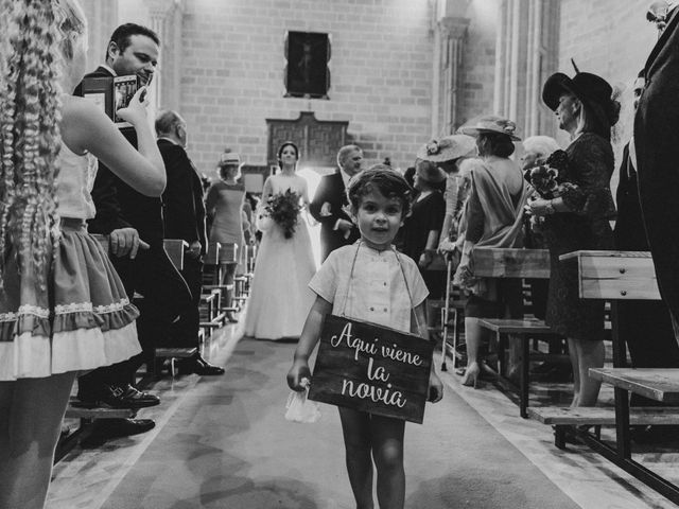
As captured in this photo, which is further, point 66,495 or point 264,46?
point 264,46

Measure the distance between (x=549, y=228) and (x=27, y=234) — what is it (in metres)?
2.69

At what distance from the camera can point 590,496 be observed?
7.93 ft

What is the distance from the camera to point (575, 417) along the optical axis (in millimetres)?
2793

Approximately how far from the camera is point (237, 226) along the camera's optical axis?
744cm

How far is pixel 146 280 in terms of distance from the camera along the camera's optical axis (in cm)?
297

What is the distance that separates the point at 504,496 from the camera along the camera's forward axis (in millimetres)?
2396

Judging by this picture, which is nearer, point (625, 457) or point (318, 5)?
point (625, 457)

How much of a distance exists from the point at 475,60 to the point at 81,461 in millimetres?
13546

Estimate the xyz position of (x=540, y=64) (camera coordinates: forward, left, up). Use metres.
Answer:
(7.63, -2.38, 2.25)

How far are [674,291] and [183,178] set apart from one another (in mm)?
3408

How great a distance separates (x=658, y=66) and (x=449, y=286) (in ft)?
12.5

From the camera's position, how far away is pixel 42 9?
1.40 metres

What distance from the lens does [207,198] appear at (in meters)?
7.43

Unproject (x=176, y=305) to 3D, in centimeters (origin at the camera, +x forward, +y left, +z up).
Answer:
(295, 75, -24)

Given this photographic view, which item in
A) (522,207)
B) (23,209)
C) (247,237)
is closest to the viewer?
(23,209)

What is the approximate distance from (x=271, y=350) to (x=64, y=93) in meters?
4.42

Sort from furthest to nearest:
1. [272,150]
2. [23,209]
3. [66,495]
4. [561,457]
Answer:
[272,150], [561,457], [66,495], [23,209]

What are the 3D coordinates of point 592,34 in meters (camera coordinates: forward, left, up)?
(10.16, -3.99, 3.47)

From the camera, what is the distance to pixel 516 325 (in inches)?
146

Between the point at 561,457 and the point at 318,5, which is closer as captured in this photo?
the point at 561,457

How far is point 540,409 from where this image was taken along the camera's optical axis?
2783 millimetres

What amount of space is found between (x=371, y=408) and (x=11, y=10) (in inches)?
52.2
